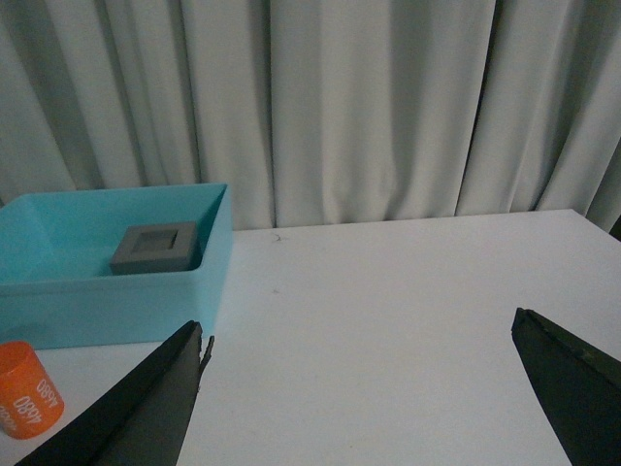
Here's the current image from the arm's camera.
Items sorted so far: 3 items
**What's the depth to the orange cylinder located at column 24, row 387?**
33.1cm

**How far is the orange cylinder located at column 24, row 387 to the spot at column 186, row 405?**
33.9cm

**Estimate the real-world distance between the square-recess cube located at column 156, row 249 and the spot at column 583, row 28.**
66.2cm

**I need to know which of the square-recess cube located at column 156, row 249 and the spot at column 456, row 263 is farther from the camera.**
The spot at column 456, row 263

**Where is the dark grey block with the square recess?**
It is inside the open teal box.

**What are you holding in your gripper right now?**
My gripper isn't holding anything; its dark fingers are open and empty.

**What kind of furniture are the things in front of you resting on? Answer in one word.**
Table

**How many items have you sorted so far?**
I have sorted 3 items so far.

